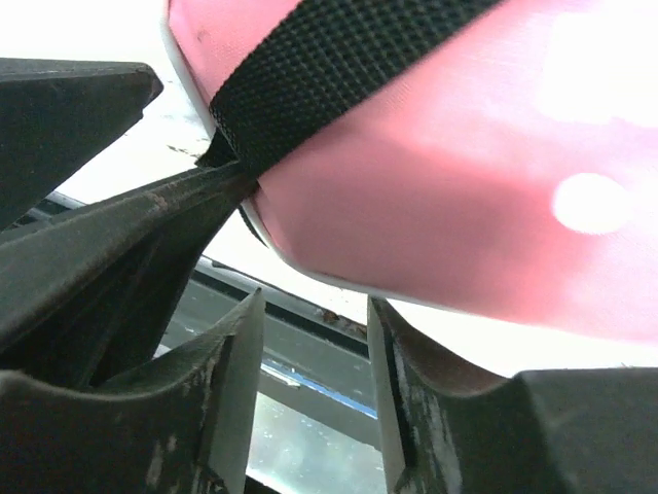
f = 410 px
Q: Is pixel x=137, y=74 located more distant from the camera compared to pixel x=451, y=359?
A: yep
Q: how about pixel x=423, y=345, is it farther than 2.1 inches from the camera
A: yep
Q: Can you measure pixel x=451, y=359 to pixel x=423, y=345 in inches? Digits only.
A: 0.4
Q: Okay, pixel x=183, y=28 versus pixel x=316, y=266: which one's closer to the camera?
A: pixel x=183, y=28
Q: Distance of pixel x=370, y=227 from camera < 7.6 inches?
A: yep
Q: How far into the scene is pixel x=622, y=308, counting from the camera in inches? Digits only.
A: 3.1
